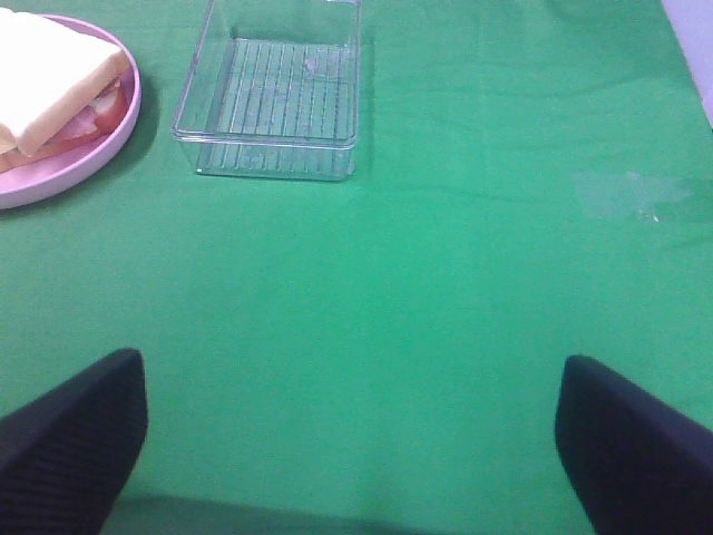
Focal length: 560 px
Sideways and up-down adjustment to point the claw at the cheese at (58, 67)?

It needs 221 mm left and 48 mm up.

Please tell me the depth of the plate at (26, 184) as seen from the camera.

Somewhere near 412 mm.

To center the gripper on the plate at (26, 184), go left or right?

From what I can see, left.

